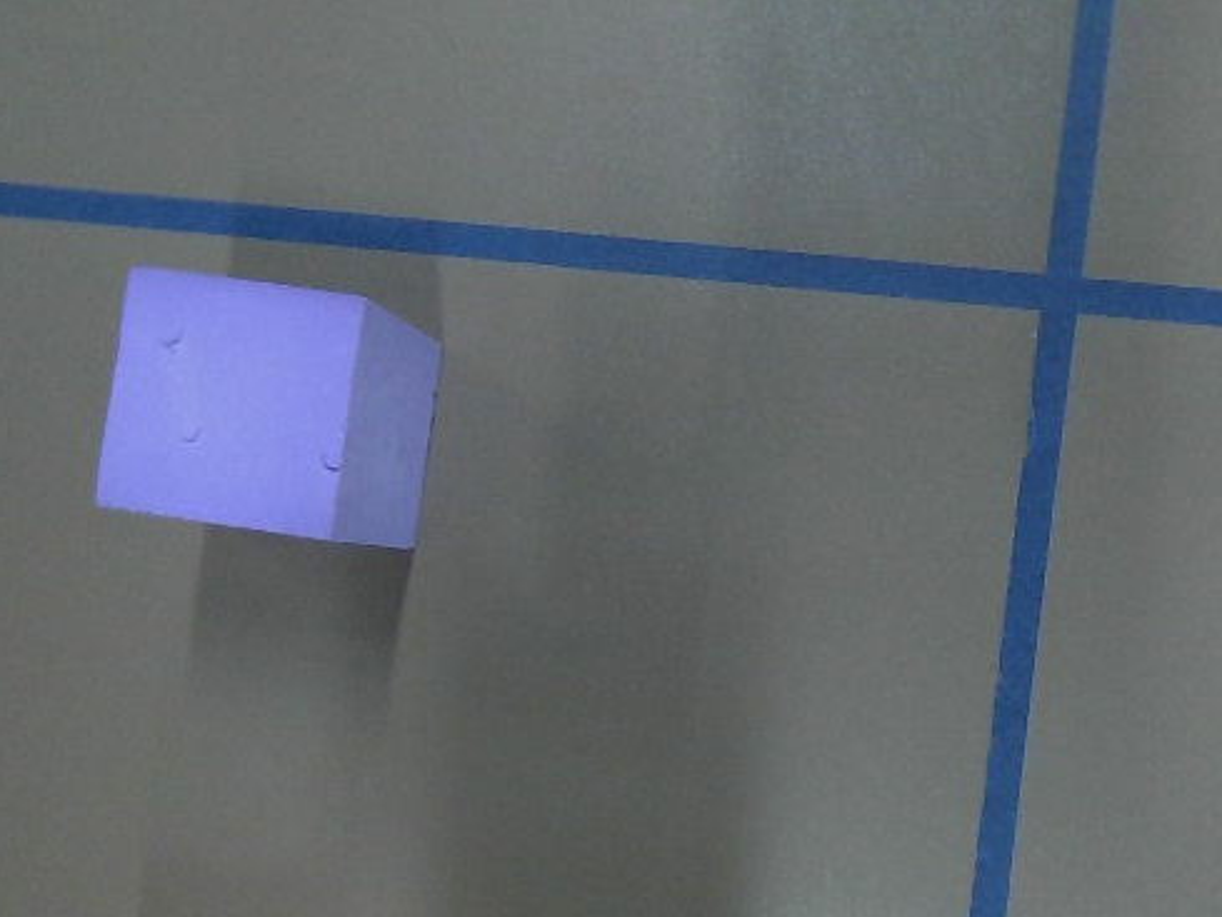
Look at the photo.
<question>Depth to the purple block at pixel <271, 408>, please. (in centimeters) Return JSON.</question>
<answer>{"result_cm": 27.7}</answer>
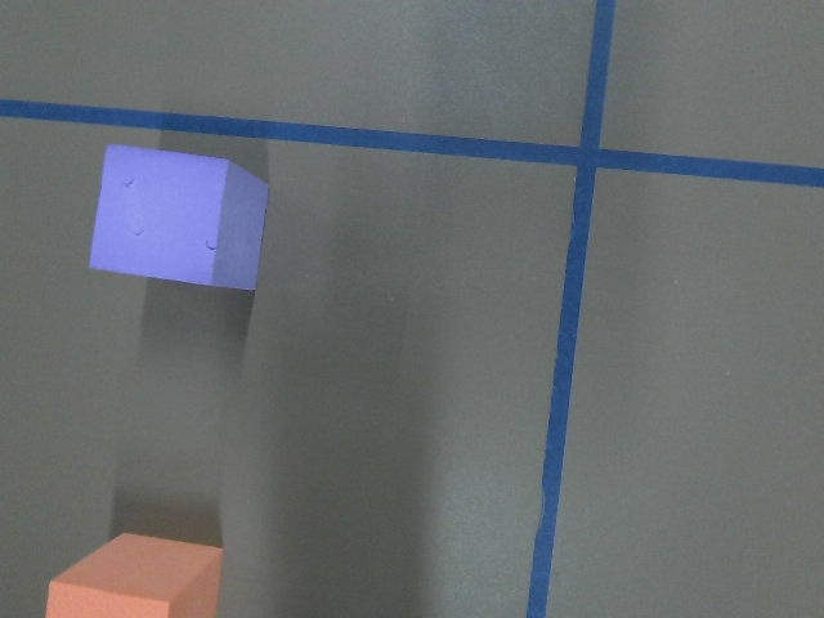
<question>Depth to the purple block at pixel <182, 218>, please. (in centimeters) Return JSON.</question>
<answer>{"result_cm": 27.6}</answer>
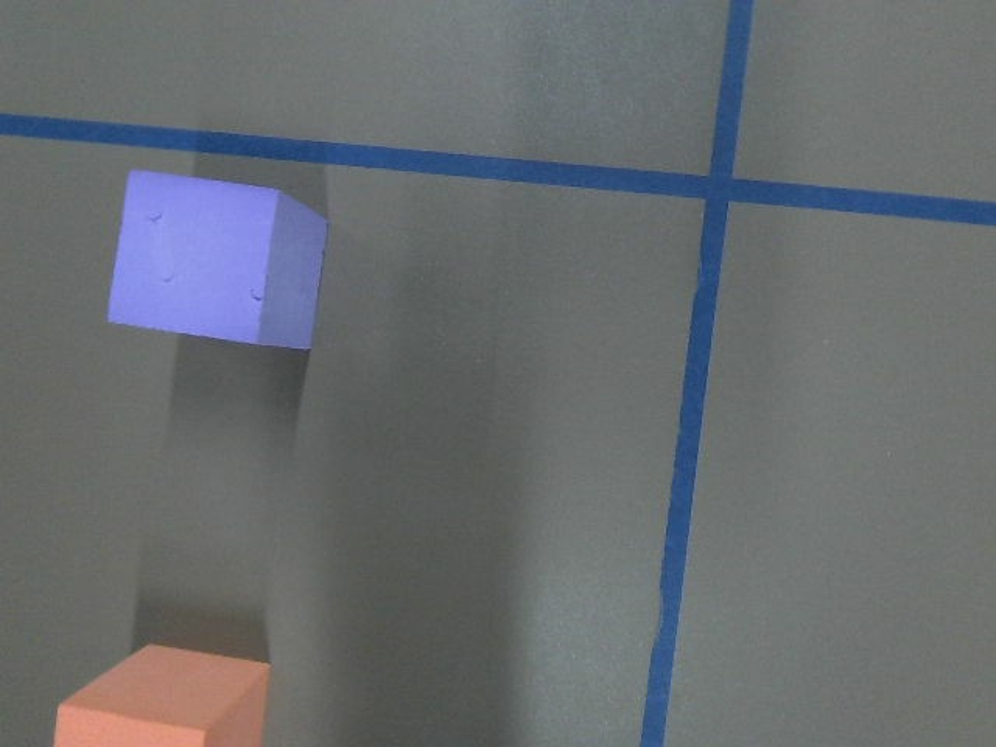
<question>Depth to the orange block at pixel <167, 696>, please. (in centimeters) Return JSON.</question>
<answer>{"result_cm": 28.8}</answer>
